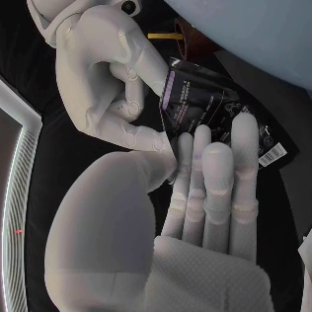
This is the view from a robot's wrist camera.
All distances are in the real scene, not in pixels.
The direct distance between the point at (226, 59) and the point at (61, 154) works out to 1049 mm.
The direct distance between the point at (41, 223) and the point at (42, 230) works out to 47 mm.
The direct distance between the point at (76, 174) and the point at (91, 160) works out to 130 mm.
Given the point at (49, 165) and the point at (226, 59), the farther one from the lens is the point at (49, 165).
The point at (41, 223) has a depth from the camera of 705 mm.
